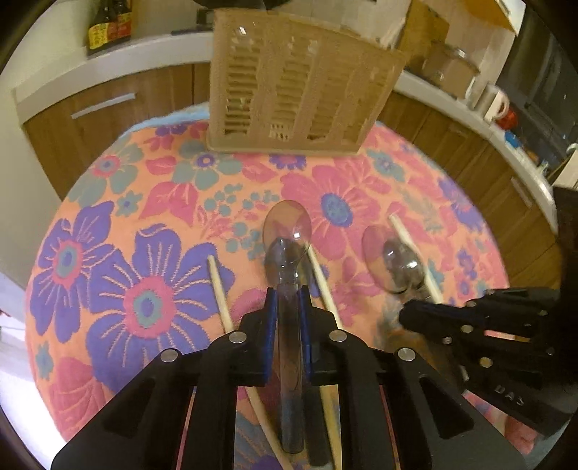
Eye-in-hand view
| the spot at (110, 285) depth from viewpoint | 11.8 centimeters |
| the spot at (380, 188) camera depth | 23.6 centimeters |
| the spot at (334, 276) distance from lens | 16.2 centimeters |
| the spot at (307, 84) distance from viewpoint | 16.2 centimeters |
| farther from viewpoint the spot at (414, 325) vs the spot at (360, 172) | the spot at (360, 172) |
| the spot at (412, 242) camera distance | 19.7 centimeters |
